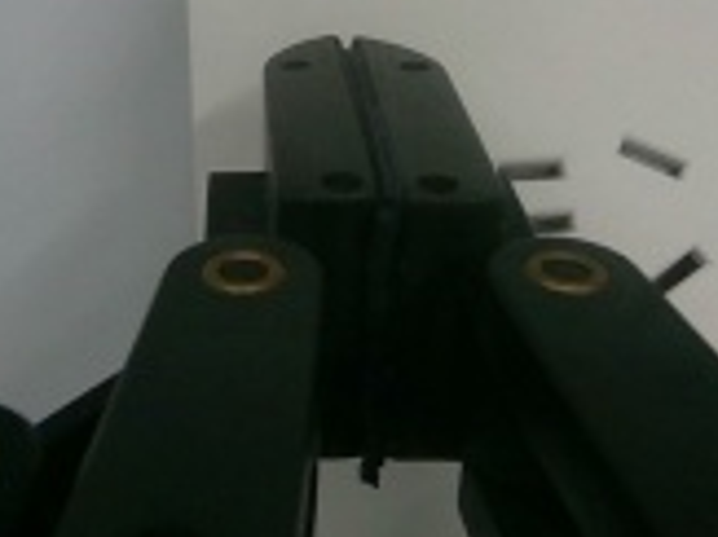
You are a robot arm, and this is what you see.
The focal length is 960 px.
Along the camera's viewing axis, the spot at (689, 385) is 7 cm out.
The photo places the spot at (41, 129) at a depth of 14 cm.
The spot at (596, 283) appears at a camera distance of 8 cm.
